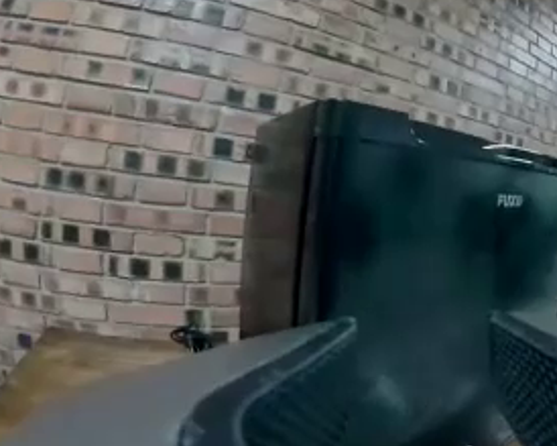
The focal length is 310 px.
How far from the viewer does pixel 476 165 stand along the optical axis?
24.6 centimetres

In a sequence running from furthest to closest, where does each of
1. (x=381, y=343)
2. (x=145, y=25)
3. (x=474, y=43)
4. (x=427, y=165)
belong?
(x=474, y=43), (x=145, y=25), (x=381, y=343), (x=427, y=165)

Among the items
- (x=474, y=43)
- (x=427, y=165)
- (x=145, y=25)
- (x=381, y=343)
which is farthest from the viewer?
(x=474, y=43)

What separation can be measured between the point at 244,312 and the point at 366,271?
37.4 cm

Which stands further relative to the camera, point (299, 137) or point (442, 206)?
point (299, 137)

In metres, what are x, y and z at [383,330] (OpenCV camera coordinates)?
(0.085, 0.098, 0.263)

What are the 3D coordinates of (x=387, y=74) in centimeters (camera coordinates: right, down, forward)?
(28.8, -42.7, 78.4)

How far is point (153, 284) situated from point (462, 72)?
43.44 inches

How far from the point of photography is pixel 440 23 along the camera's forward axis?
0.761m

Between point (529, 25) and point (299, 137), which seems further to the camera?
point (529, 25)

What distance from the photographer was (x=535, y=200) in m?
0.278

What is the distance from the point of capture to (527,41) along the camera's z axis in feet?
2.689

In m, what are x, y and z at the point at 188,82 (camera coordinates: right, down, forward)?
(-0.231, -0.315, 0.726)

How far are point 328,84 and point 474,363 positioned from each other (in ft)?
2.362

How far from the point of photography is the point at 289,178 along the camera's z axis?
30.7 cm

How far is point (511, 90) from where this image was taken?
858mm

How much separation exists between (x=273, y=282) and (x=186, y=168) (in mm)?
503

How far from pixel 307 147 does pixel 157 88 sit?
0.609m

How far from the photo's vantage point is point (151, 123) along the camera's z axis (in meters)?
0.737

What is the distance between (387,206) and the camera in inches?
9.38

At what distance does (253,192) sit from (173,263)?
383 mm

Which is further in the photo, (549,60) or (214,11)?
(549,60)

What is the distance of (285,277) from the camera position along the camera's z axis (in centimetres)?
30.3
